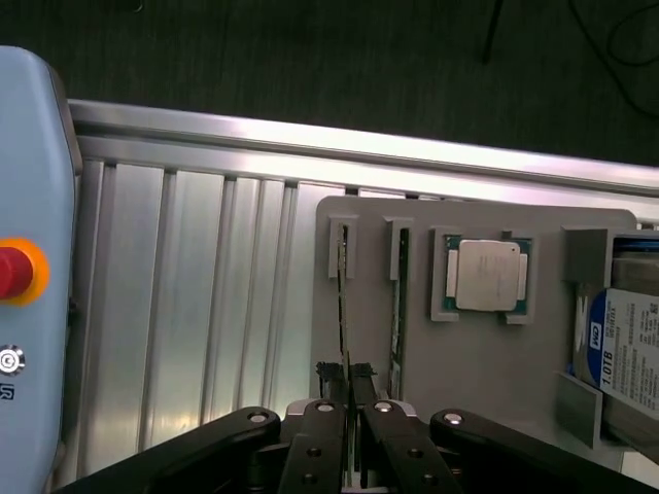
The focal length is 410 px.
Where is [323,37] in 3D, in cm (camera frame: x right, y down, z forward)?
(-1.3, -58.0, 109.1)

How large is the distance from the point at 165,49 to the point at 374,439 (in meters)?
1.24

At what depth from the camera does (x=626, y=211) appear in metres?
0.26

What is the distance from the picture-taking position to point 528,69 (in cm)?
111.0

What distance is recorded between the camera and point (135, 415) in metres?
0.27

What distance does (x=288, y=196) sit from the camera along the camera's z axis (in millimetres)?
267

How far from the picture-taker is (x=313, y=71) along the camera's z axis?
1.09 metres

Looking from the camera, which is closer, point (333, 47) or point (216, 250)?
point (216, 250)

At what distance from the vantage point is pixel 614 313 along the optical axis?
0.22m

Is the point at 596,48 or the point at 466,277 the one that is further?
the point at 596,48

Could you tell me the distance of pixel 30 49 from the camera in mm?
1082

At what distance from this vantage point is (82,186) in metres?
0.26

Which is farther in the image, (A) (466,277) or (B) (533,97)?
(B) (533,97)

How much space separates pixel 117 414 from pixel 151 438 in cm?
2.8

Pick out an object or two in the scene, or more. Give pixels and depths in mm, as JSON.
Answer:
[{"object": "ribbed desk", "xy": [186, 310], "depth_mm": 266}, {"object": "CPU", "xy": [486, 274], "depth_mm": 246}, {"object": "drive", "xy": [630, 351], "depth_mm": 208}, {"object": "grey holder", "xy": [484, 382], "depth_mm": 261}]

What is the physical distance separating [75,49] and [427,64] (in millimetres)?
954

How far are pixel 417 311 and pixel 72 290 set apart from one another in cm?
22.6

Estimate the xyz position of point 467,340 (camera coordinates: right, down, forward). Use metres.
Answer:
(0.090, 0.057, 0.260)
